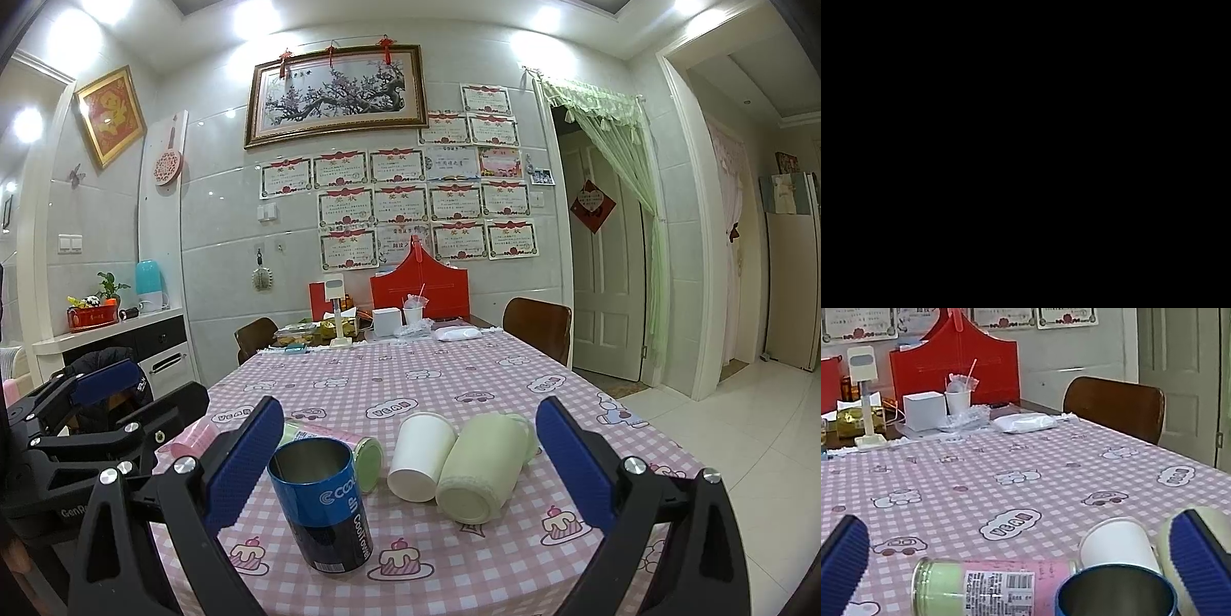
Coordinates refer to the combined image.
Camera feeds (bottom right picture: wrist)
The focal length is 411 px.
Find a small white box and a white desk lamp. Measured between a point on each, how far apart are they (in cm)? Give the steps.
Small white box: pixel (924, 413), depth ≈ 106.2 cm
White desk lamp: pixel (863, 393), depth ≈ 90.1 cm
Difference across the image ≈ 12.1 cm
Depth difference = 106.2 − 90.1 = 16.1 cm
Straight-line distance = √(difference across the image² + depth difference²) = √(12.1² + 16.1²) = 20.1 cm
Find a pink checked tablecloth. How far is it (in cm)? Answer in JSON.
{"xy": [1014, 492], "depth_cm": 62.7}
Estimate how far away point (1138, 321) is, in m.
2.553
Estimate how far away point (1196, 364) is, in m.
2.347
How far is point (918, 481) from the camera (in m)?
0.684
